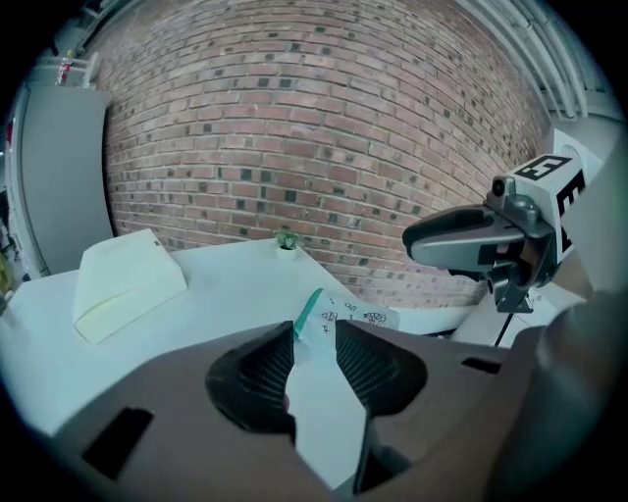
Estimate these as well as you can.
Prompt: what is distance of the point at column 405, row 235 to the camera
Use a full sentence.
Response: The point at column 405, row 235 sits 145 mm from the camera.

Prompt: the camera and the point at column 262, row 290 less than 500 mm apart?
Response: yep

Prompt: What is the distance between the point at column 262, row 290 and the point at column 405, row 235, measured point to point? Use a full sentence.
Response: The point at column 262, row 290 and the point at column 405, row 235 sit about 302 mm from each other.

